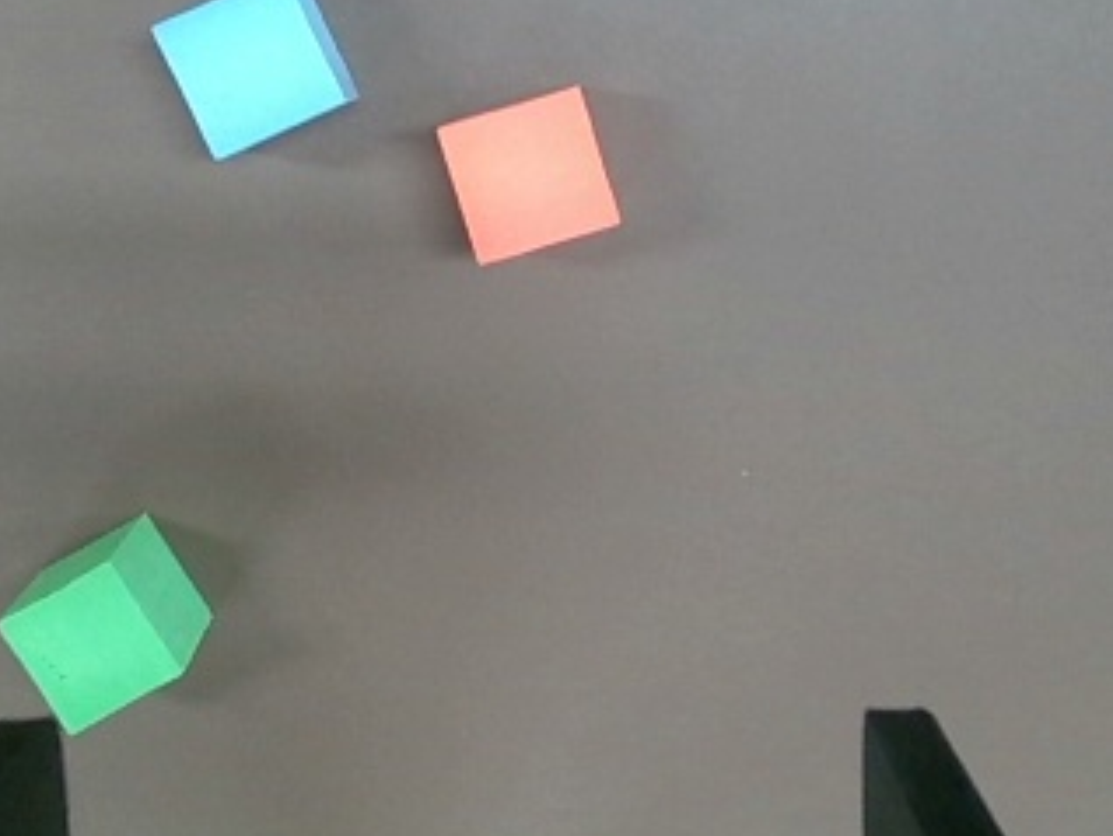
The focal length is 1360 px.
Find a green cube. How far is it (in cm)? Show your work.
Position in the image: (106, 624)
Edge pixels: (30, 675), (187, 577)
Size in pixels = sqrt((187 - 30)**2 + (675 - 577)**2) = 185 px
Physical size ~ 7.8 cm
Distance from the camera = focal length * physical size / size in pixels = 1360 * 7.8 / 185 = 57.3 cm
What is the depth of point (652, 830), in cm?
67.1
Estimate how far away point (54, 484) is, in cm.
63.9
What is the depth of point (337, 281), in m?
0.626
